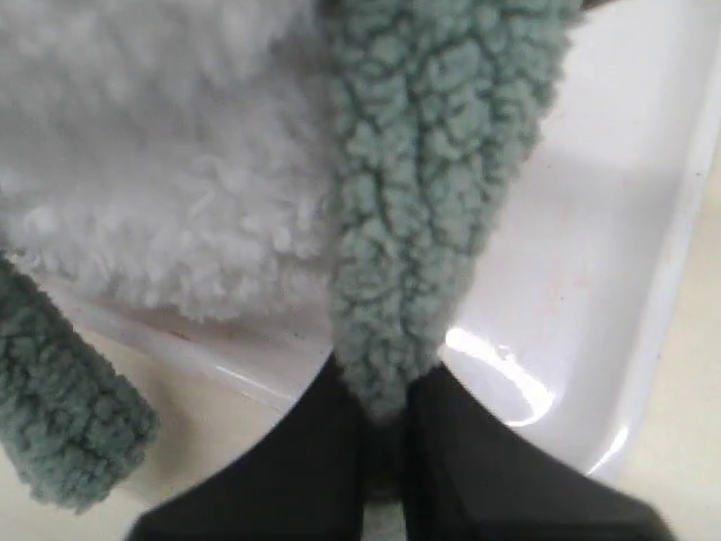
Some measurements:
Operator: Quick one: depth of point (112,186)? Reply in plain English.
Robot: Looking through the camera, point (112,186) is about 9.1 cm away.
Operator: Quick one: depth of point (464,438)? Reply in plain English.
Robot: Looking through the camera, point (464,438) is about 7.5 cm away.
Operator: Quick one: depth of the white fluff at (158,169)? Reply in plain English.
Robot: Looking through the camera, the white fluff at (158,169) is about 8.8 cm away.
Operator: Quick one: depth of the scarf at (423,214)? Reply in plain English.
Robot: Looking through the camera, the scarf at (423,214) is about 8.0 cm away.
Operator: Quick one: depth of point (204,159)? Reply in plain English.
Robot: Looking through the camera, point (204,159) is about 8.6 cm away.
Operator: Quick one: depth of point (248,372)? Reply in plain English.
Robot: Looking through the camera, point (248,372) is about 16.6 cm away.
